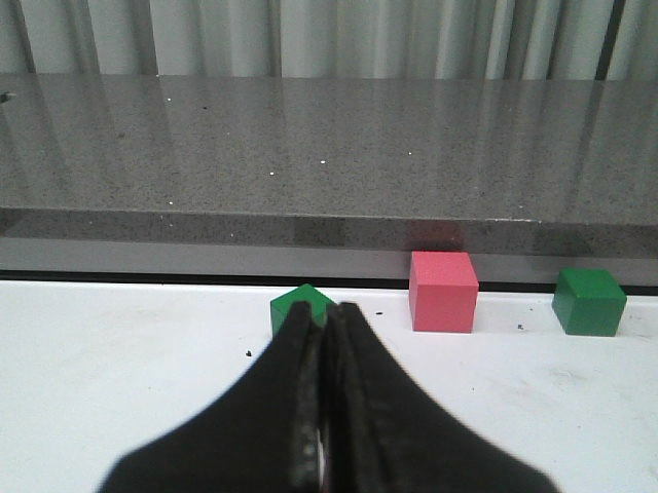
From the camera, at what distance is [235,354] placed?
1.618ft

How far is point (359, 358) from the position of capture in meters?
0.09

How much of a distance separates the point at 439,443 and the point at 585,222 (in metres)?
0.53

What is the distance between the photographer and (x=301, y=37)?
1.05 meters

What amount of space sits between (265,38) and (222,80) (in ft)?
0.43

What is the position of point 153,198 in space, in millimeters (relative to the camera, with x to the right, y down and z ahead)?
(-202, -29, 581)

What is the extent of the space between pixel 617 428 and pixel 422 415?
0.43 meters

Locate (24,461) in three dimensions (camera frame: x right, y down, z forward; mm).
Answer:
(-238, 185, 394)

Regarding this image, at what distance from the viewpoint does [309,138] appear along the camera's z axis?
29.78 inches

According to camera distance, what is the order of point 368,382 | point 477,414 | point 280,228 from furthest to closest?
point 280,228 > point 477,414 > point 368,382

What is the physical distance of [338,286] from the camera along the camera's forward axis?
23.26 inches

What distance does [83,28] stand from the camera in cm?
112.6

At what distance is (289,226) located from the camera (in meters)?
0.55

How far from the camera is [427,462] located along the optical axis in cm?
6.1

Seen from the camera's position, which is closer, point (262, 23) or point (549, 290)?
point (549, 290)

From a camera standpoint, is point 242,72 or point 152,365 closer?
point 152,365

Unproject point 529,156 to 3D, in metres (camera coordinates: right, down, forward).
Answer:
(0.271, -0.091, 0.685)

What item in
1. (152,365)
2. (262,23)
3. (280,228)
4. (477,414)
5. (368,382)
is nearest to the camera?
(368,382)

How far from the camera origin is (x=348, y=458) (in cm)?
7.7

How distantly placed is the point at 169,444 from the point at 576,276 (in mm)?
531

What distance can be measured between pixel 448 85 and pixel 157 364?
784mm

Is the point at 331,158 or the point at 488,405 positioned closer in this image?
the point at 488,405

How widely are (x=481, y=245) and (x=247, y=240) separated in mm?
258
